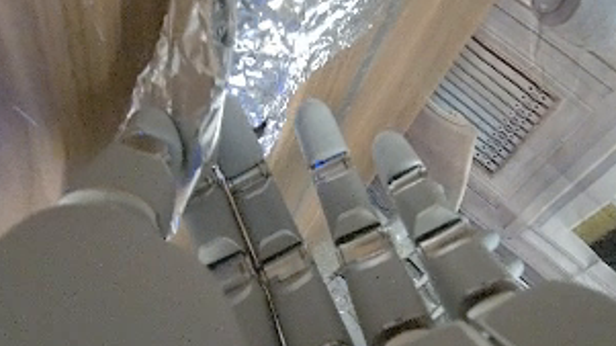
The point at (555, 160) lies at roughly 62.0 cm from the camera.
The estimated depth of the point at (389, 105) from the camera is 54.0 cm.
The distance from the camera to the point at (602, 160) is 58.3 cm.
